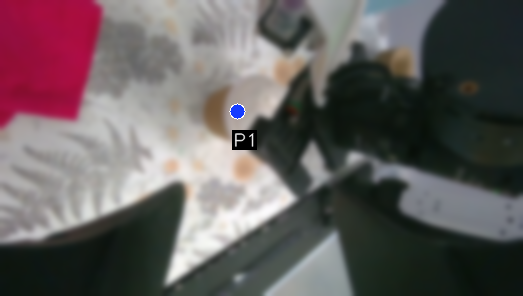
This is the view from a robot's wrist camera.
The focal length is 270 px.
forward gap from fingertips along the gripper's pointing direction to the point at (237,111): 13.1 centimetres
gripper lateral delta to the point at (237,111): 2.4 centimetres to the left
